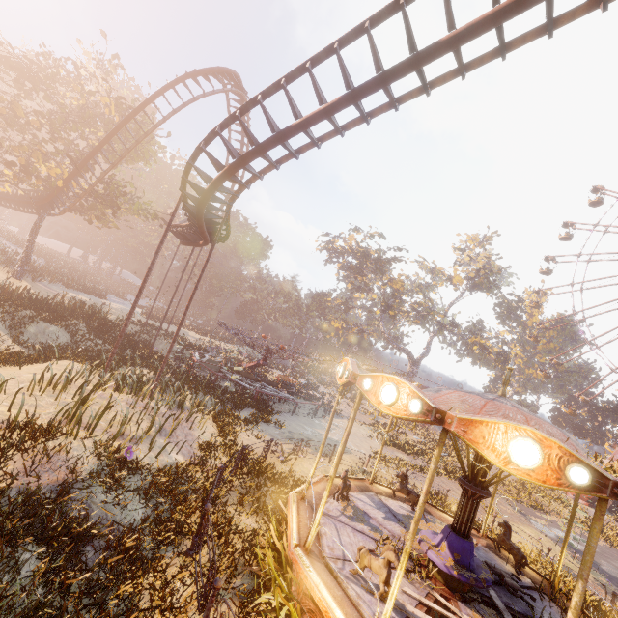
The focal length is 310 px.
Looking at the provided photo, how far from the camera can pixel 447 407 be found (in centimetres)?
657

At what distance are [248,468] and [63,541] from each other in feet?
20.0

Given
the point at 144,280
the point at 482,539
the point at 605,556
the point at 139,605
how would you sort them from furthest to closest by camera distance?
the point at 605,556 → the point at 144,280 → the point at 482,539 → the point at 139,605

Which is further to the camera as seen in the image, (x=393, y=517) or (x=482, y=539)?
(x=482, y=539)

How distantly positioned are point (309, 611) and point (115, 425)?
832cm

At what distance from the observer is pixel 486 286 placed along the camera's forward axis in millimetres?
53844

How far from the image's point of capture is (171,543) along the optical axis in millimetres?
7387

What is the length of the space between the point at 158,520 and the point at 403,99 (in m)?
13.4

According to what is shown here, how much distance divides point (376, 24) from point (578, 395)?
4465cm

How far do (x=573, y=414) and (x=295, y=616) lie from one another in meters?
45.2

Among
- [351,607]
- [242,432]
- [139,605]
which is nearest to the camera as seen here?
[351,607]

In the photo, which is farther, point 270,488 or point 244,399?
point 244,399

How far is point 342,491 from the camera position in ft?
27.4

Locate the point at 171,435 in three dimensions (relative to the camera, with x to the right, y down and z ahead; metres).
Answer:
(-5.17, 4.77, 11.62)

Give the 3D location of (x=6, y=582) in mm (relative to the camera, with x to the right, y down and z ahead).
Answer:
(-4466, 4039, 4559)

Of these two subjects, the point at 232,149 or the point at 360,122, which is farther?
the point at 232,149

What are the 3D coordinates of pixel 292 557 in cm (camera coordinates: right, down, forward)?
(-32, 475, 590)

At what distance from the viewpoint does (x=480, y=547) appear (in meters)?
9.25

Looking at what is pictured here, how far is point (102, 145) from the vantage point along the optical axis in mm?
22641

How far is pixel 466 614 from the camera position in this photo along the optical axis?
6164 millimetres

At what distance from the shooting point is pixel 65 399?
34.0 ft

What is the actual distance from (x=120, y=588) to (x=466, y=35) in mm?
13475

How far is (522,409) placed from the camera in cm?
681
